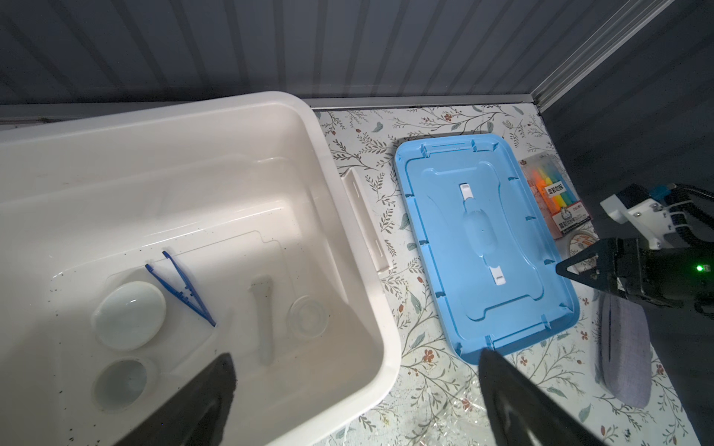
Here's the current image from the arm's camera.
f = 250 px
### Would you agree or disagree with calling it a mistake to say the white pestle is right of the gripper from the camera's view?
agree

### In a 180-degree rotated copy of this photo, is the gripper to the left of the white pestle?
yes

